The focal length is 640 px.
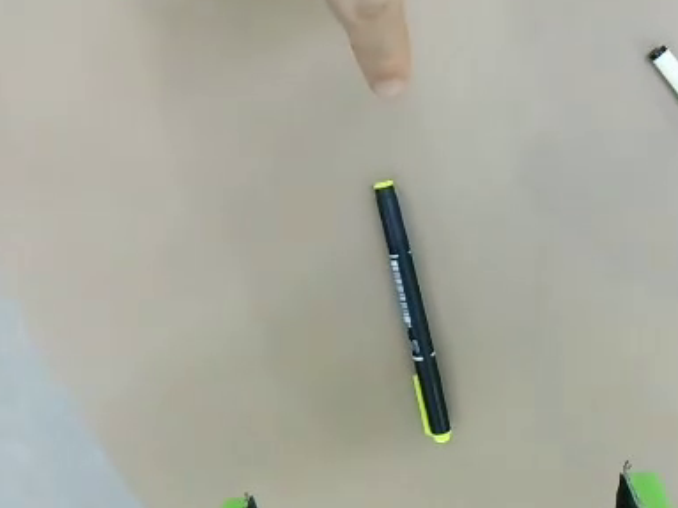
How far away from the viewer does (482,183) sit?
0.961ft

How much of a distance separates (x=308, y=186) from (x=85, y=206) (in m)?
0.119

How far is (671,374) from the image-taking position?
0.300 m

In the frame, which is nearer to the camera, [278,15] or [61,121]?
[278,15]

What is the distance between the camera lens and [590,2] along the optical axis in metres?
0.270

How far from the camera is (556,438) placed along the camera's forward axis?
0.313 meters

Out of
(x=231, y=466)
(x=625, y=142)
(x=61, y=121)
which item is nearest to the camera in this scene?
(x=625, y=142)

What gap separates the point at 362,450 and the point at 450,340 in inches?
3.00

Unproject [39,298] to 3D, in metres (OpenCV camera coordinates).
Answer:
(-0.167, 0.022, 0.331)

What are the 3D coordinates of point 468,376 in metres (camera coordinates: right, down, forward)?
(0.064, 0.061, 0.312)

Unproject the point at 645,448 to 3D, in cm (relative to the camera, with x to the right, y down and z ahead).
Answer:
(16.6, 10.4, 30.9)

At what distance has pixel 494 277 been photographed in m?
0.301

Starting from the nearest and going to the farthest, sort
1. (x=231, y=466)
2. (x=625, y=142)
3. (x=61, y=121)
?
(x=625, y=142) → (x=61, y=121) → (x=231, y=466)

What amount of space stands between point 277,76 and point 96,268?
13.6cm

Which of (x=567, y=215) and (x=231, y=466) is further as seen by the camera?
(x=231, y=466)

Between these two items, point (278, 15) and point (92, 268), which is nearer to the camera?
point (278, 15)

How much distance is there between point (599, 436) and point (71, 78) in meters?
0.333

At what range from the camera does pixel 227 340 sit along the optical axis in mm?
322

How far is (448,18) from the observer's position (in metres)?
0.280

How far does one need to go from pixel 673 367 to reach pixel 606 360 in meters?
0.039

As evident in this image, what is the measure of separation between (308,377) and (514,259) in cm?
11.8

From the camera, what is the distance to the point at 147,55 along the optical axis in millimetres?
299

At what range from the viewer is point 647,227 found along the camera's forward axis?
0.942 ft
